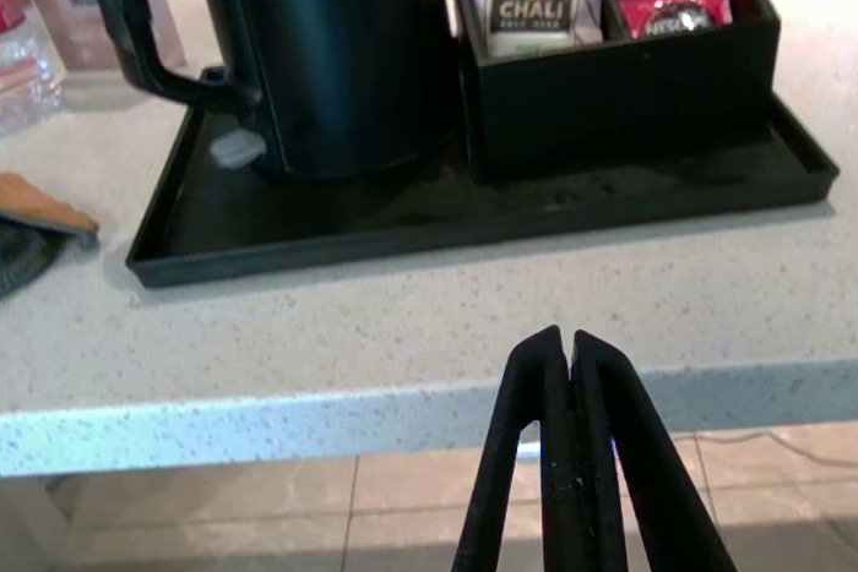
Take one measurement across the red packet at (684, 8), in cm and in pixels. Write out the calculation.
Physical size ~ 6.2 cm
Edge pixels: (625, 16), (729, 3)
Size in pixels = sqrt((729 - 625)**2 + (16 - 3)**2) = 105 px
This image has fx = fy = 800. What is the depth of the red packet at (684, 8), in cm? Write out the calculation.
Distance from the camera = focal length * physical size / size in pixels = 800 * 6.2 / 105 = 47.2 cm
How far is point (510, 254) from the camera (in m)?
0.407
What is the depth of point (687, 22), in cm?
46.8
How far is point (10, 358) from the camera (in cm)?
38.3
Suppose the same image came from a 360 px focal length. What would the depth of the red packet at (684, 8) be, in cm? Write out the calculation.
Distance from the camera = focal length * physical size / size in pixels = 360 * 6.2 / 105 = 21.3 cm
